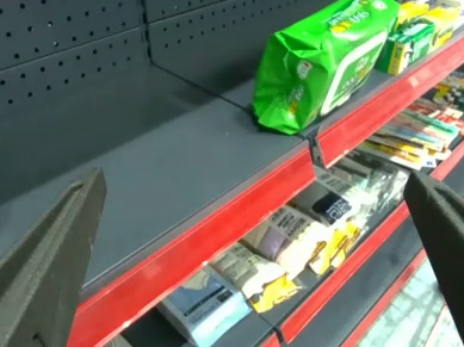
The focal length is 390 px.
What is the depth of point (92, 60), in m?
0.555
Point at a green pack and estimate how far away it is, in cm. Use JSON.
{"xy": [325, 57], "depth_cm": 37.3}
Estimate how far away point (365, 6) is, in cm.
44.9
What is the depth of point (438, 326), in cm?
129.2
